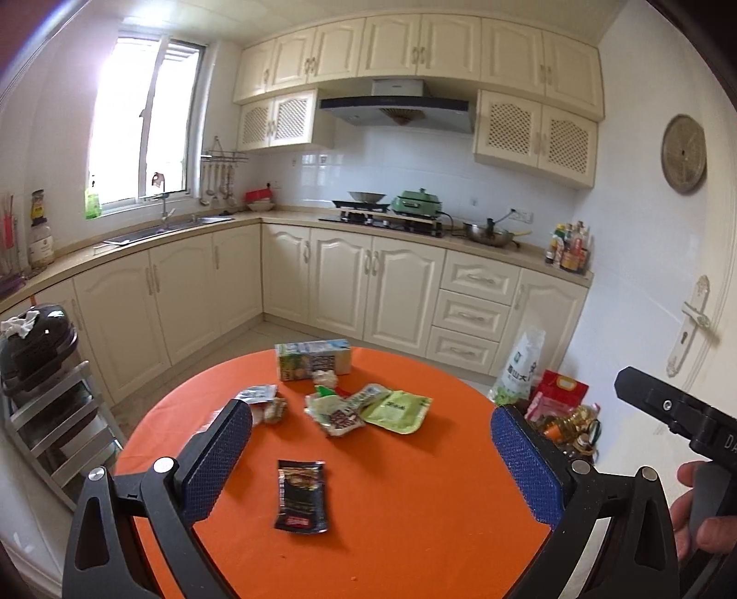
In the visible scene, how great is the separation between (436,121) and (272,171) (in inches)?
59.12

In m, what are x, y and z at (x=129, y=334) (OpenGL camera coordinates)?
(-1.179, -0.024, -1.079)

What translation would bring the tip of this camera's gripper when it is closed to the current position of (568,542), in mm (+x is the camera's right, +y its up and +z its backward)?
(43, -12, 90)

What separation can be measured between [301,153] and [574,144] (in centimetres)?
208.9

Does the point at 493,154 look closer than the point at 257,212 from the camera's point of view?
Yes

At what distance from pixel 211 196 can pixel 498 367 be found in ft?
7.919

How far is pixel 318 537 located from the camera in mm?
188

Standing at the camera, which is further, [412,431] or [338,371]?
[338,371]

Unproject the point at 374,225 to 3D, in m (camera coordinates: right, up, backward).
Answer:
(0.014, 0.597, -1.635)

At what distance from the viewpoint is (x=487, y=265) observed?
1.450 m

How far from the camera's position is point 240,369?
391mm

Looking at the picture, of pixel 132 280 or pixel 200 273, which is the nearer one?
pixel 132 280

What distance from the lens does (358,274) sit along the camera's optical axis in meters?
1.734

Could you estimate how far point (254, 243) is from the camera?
5.974 feet

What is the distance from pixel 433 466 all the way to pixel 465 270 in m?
1.384

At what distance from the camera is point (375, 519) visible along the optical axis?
0.688 ft

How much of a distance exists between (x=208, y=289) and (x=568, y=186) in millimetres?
2464

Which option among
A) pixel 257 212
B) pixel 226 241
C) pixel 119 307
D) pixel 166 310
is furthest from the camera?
pixel 257 212

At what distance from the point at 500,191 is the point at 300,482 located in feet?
6.960

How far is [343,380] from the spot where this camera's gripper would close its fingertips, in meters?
0.273

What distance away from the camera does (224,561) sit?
15.0 cm

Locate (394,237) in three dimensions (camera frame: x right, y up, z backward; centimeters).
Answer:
(12.5, 50.4, -157.1)

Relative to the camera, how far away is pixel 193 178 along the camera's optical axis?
174.5cm

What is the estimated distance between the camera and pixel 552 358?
149.0 centimetres

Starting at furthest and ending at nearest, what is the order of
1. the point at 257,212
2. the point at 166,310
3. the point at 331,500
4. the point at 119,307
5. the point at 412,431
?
the point at 257,212 > the point at 166,310 > the point at 119,307 > the point at 412,431 > the point at 331,500

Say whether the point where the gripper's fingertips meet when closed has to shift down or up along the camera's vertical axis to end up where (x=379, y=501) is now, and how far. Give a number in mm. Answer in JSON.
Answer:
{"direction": "down", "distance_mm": 116}

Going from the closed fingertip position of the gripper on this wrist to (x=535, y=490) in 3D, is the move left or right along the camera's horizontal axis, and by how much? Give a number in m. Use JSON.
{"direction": "right", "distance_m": 0.050}
